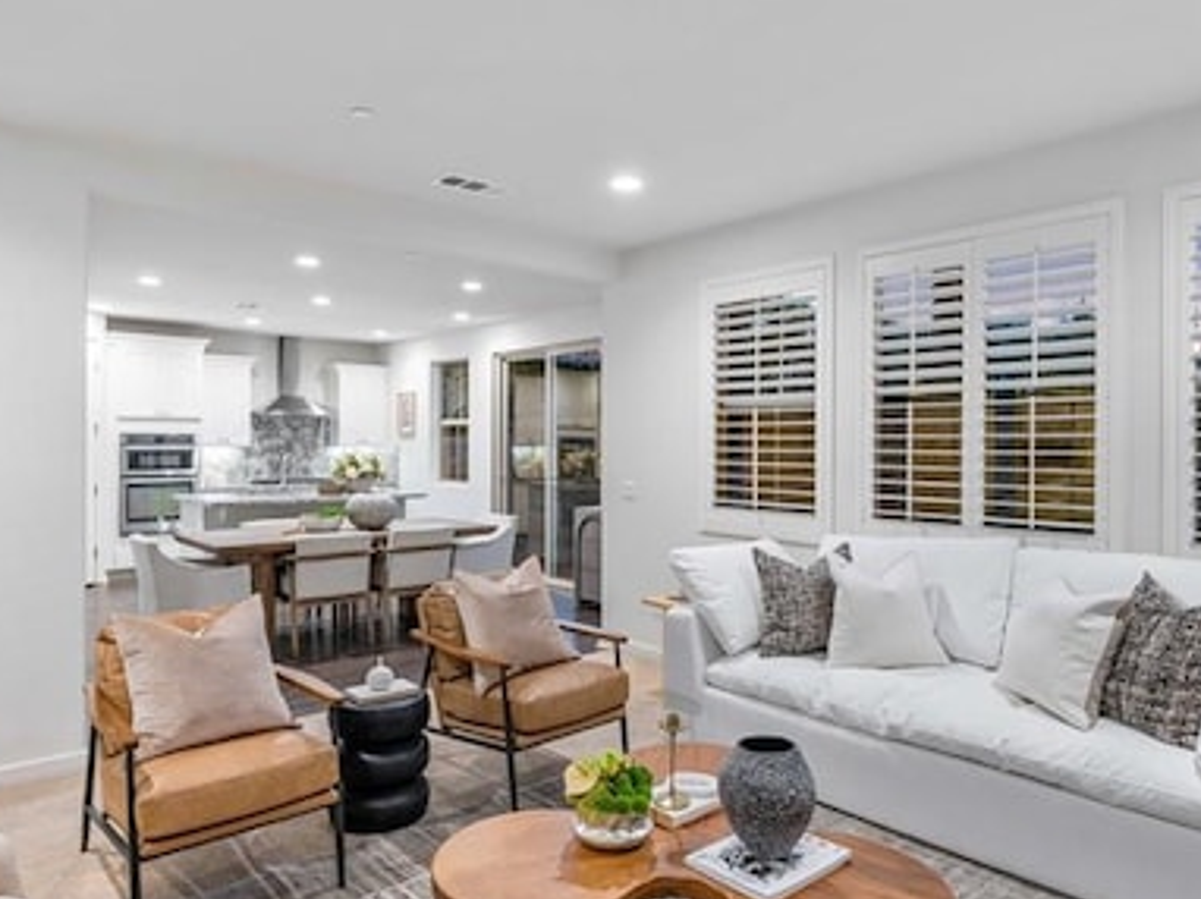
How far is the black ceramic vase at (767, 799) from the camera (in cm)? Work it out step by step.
Edges: (767, 735), (767, 862)
True size ≈ 30.2 cm
Size in the image = 862 - 735 = 127 px
Focal length ≈ 900 px
Distance = focal length × true size / size in the image = 900 × 30.2 / 127 = 214.0 cm
